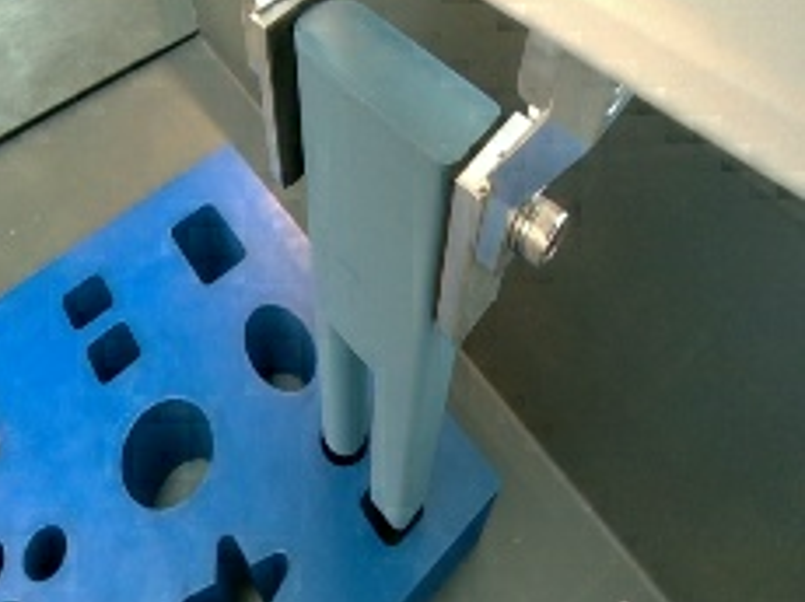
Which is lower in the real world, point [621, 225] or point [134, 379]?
point [134, 379]
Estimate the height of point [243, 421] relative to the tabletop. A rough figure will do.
0.05 m
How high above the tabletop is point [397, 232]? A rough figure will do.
0.19 m
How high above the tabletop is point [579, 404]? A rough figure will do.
0.03 m
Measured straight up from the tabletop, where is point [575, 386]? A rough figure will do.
0.04 m
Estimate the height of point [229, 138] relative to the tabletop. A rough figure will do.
0.00 m
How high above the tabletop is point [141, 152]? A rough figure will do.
0.00 m
